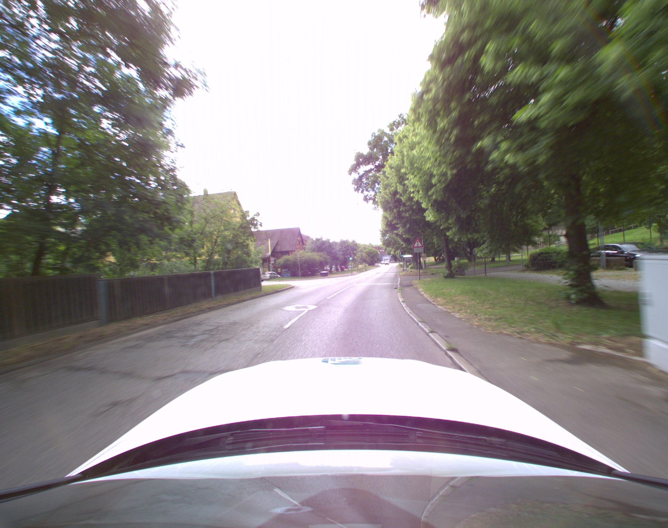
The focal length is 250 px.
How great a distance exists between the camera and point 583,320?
4.65 meters

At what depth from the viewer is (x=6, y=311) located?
13.2 ft

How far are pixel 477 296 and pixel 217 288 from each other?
9649 mm

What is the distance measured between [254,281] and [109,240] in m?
5.75

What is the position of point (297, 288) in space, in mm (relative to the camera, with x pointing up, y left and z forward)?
(-1822, 2877, 17547)

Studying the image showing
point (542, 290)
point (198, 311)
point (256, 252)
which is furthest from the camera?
point (256, 252)

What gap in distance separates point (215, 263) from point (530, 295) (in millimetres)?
15441

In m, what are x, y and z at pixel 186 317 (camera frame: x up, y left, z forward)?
(-1.57, 4.43, 7.29)

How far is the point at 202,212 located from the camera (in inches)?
517

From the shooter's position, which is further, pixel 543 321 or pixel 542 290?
pixel 542 290

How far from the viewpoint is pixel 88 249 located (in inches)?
328

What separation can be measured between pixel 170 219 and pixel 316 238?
124 feet

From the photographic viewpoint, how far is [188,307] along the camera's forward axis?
8.03 m

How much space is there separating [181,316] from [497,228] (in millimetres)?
10764

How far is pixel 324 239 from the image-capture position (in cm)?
4576

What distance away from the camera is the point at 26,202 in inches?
267

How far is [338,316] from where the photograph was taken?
742cm

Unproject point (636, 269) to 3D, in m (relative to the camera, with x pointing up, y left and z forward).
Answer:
(-0.08, -3.73, 3.13)

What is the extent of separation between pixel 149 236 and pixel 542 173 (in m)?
10.6

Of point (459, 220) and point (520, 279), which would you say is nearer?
point (459, 220)

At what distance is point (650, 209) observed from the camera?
12.3ft

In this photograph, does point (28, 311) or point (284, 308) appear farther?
point (284, 308)

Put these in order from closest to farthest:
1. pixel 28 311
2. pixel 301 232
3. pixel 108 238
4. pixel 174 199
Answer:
1. pixel 28 311
2. pixel 174 199
3. pixel 108 238
4. pixel 301 232
